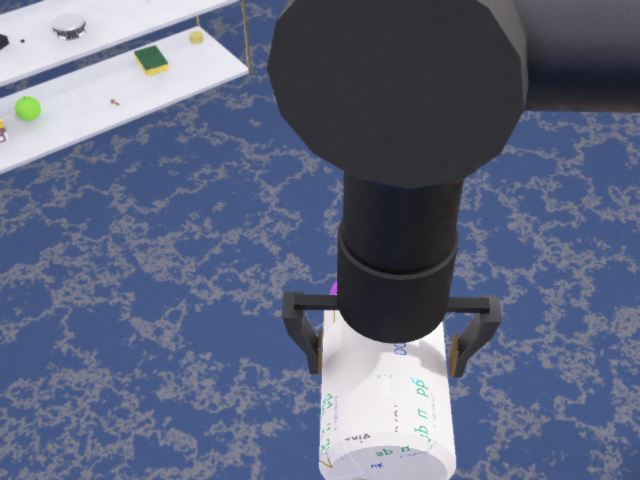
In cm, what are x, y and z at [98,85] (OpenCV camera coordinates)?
(-65.3, -45.6, 233.7)

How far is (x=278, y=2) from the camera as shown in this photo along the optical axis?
8.788 feet

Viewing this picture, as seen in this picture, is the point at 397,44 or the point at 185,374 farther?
the point at 185,374

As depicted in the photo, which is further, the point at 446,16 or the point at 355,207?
the point at 355,207

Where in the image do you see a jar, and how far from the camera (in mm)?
[384, 406], 493 mm

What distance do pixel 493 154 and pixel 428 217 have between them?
0.271ft

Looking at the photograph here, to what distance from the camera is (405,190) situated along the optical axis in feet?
1.234

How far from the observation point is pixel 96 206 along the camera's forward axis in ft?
6.544

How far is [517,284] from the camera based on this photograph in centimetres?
179.8

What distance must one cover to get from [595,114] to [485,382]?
99.0 centimetres

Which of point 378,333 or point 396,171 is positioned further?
point 378,333

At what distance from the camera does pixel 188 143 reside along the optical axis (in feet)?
7.098

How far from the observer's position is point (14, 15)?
2150 millimetres

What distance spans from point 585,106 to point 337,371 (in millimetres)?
266

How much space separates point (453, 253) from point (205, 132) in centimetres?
182.2

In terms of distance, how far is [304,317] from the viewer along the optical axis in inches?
20.23

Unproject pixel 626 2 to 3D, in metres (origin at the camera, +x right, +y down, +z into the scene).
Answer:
(0.112, -0.087, 0.290)

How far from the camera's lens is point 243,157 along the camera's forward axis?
6.953ft
